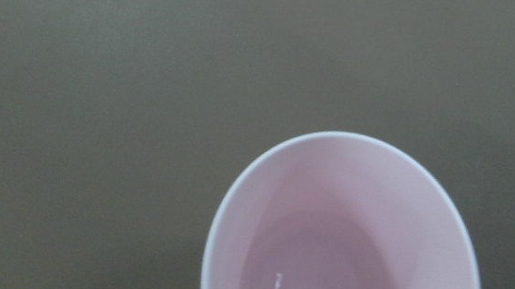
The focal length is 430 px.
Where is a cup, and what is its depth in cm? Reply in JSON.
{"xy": [340, 234], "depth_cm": 18.2}
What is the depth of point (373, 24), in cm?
25.1
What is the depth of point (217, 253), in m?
0.132
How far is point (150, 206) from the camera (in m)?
0.192
